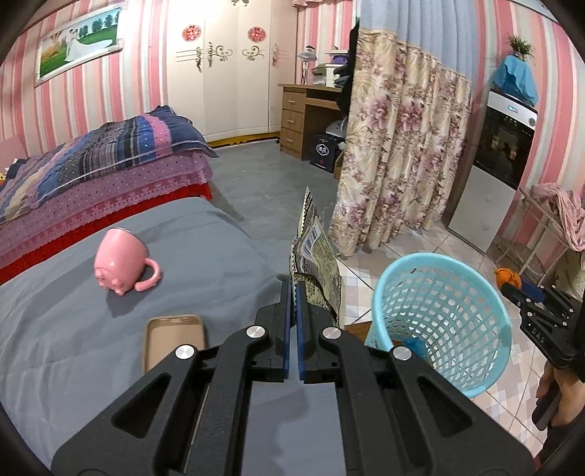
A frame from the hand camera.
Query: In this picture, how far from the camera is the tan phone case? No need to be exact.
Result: 21 cm
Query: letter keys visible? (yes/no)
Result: no
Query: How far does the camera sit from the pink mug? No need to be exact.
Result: 23 cm
